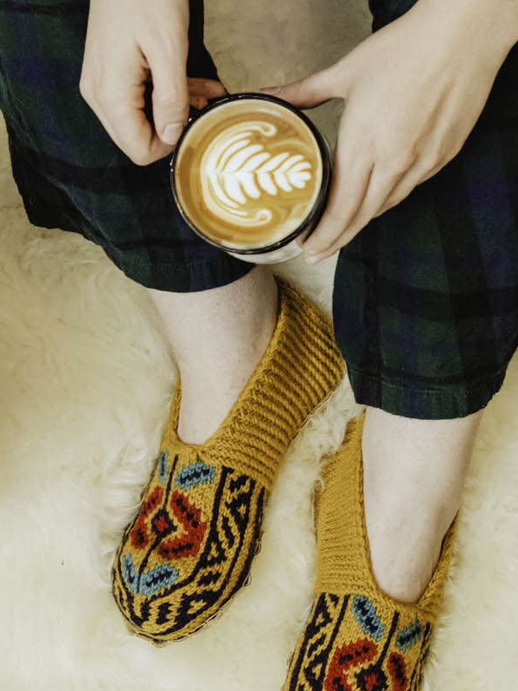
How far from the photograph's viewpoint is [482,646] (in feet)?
2.79

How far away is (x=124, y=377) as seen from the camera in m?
0.87

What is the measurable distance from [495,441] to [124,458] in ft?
1.16

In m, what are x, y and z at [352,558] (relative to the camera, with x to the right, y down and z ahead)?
(0.08, 0.18, 0.79)

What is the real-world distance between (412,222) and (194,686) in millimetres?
486

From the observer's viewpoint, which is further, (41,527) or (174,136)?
(41,527)

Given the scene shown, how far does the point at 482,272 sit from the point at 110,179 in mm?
261

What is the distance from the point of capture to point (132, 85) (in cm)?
55

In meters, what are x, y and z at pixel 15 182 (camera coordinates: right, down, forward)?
(-0.22, -0.15, 0.83)

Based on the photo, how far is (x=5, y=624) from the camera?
0.84 meters

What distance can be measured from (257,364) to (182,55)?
323 millimetres

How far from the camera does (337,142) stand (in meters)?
0.54

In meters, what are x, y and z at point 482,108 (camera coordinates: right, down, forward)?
(0.14, -0.15, 0.56)

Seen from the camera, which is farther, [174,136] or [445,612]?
[445,612]

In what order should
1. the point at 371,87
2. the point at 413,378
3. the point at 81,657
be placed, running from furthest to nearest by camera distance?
the point at 81,657 → the point at 413,378 → the point at 371,87

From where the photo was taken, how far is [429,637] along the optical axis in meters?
0.82

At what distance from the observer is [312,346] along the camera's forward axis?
2.76 feet

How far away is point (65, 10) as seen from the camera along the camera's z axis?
599 millimetres

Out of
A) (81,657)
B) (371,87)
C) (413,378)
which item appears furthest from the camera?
(81,657)

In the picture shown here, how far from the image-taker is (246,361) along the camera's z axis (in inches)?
31.1

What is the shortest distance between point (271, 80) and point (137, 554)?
458mm

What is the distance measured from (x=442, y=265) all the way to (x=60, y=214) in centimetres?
35
